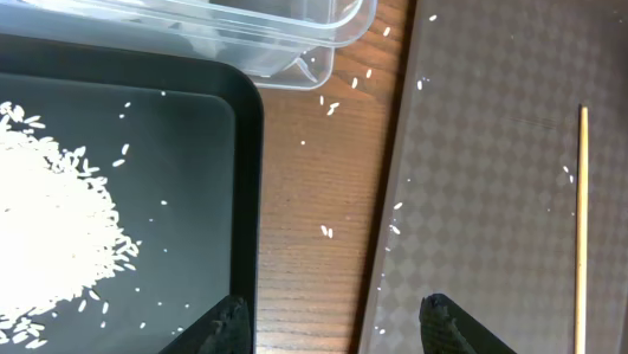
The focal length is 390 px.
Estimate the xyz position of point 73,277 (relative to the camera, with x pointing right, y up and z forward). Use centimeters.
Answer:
(-13.0, -5.4, 21.2)

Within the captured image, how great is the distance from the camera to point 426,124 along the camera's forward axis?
27.7 centimetres

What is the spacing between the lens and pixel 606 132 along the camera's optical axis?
1.111ft

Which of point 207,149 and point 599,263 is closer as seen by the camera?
point 207,149

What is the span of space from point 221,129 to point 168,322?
11.8 centimetres

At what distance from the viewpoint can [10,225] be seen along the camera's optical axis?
202 mm

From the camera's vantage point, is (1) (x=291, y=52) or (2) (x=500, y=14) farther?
(2) (x=500, y=14)

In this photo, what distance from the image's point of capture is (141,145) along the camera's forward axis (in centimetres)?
22.0

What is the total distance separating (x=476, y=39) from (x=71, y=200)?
0.956 feet

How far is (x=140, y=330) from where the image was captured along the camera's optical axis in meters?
0.223

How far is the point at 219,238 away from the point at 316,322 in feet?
0.289

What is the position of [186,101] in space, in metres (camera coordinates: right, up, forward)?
(-0.074, 0.044, 0.227)

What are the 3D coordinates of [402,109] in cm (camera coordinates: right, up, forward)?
(6.3, 4.8, 27.0)

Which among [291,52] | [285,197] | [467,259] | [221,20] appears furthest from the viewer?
[467,259]

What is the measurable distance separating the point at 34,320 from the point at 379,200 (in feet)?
0.695

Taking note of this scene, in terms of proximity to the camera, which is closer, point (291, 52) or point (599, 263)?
point (291, 52)

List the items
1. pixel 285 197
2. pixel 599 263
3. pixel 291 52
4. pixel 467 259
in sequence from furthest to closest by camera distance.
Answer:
1. pixel 599 263
2. pixel 467 259
3. pixel 285 197
4. pixel 291 52

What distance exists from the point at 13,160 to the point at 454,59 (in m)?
0.283

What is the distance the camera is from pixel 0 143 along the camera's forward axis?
0.654ft

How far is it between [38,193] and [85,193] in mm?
22

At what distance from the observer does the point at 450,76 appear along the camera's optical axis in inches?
11.12

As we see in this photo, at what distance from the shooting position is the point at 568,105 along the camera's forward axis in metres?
0.322

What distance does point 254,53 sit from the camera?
18.6cm
